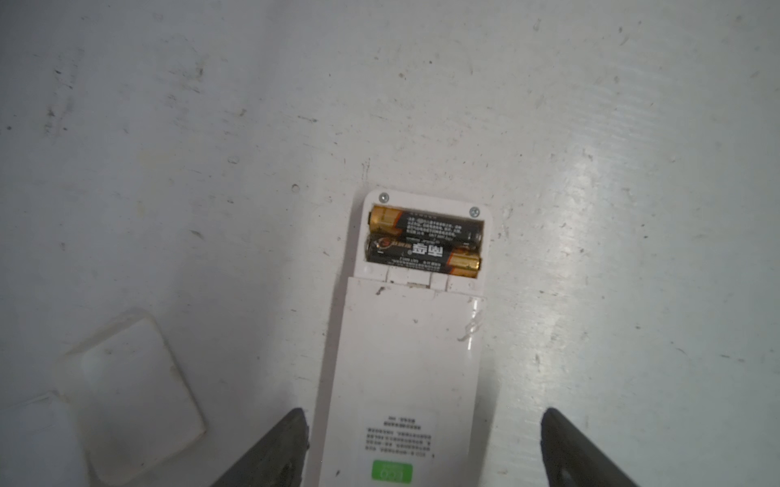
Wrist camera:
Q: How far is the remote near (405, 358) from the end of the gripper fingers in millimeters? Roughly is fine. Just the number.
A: 21
